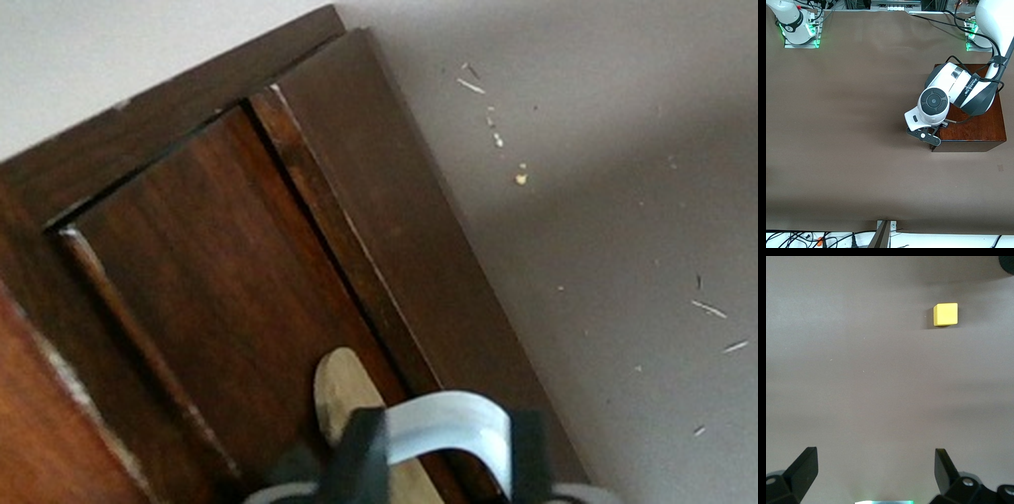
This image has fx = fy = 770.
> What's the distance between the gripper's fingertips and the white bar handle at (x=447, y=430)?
0.8 cm
